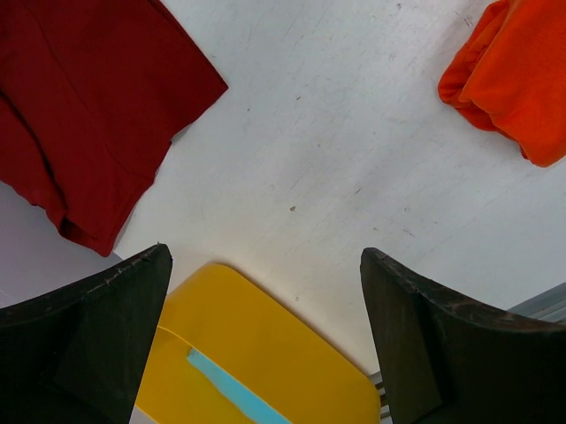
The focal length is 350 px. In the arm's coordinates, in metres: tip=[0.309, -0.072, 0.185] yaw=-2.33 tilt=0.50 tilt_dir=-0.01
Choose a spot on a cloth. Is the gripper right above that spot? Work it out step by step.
Cloth: at (104, 79)
Going straight down, the gripper lands at: (344, 138)
Offset right in the picture ≈ -0.237 m
Offset up in the picture ≈ 0.037 m
Picture right, in the arm's axes = (cos(yaw), sin(yaw)) = (cos(-2.33), sin(-2.33)) = (-0.688, -0.725)
Picture up, in the arm's axes = (-sin(yaw), cos(yaw)) = (0.725, -0.688)
Move = offset right * picture right + offset up * picture up = -0.237 * (-0.688, -0.725) + 0.037 * (0.725, -0.688) = (0.190, 0.146) m
Target = tip + move = (0.309, -0.072) + (0.190, 0.146) = (0.499, 0.074) m
Distance to move = sqrt(0.190^2 + 0.146^2) = 0.240 m
Lined up (within 0.02 m)? 0.240 >= 0.02, so no
